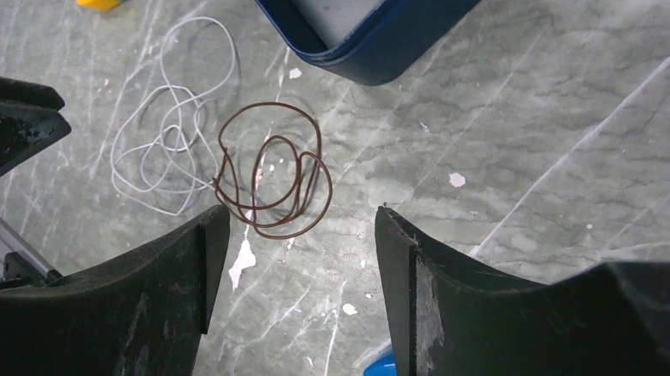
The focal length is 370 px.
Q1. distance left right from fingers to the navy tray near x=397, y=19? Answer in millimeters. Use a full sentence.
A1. Relative to the jaws, the side-to-side position of the navy tray near x=397, y=19 is 37 mm right.

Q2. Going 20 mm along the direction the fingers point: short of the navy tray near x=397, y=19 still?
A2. yes

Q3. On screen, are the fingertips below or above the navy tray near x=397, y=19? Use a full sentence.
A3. In the frame, the fingertips are below the navy tray near x=397, y=19.

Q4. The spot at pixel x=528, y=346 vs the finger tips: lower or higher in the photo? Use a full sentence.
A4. In the photo, the spot at pixel x=528, y=346 appears lower than the finger tips.

